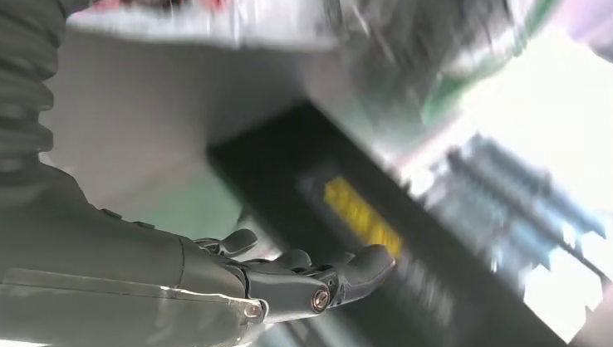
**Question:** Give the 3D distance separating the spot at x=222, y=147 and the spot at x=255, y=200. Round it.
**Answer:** around 7 centimetres

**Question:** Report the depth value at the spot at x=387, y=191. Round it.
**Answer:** around 31 centimetres

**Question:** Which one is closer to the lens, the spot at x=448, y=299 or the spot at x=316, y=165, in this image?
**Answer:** the spot at x=448, y=299

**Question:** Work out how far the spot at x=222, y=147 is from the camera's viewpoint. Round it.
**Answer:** around 34 centimetres

